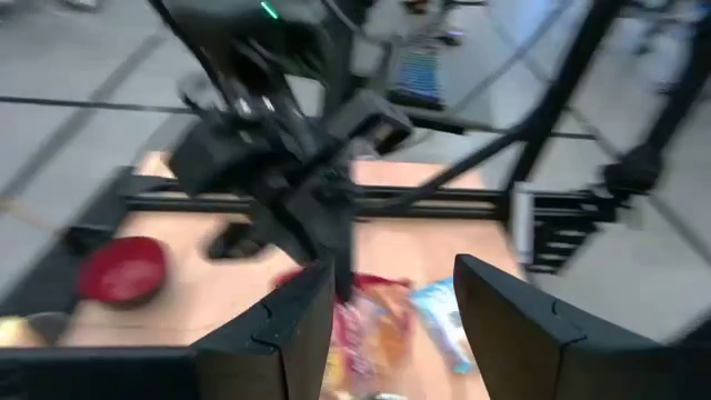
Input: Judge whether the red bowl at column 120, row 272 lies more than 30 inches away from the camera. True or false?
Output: False
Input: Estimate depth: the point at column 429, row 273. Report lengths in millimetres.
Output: It's roughly 637 millimetres from the lens.
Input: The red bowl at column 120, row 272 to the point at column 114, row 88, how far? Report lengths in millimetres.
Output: My estimate is 2531 millimetres.
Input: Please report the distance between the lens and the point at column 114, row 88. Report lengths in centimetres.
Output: 247.6 centimetres or so.
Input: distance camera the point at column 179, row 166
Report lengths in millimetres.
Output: I'd estimate 211 millimetres.
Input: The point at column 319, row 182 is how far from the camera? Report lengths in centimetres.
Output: 23.6 centimetres from the camera.
